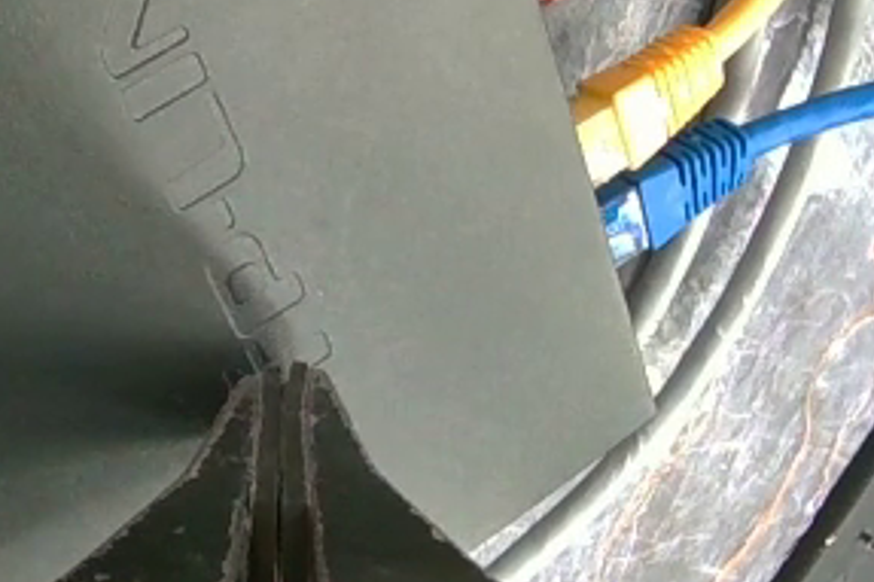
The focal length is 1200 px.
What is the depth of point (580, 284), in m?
0.17
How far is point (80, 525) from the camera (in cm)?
14.6
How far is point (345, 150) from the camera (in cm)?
14.7
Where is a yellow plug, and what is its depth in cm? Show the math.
Location: (653, 92)
Endpoints: (626, 61), (668, 135)
Size in the image = √((668 - 626)² + (135 - 61)²) = 85 px
True size ≈ 1.3 cm
Distance = focal length × true size / size in the image = 1200 × 1.3 / 85 = 18.4 cm
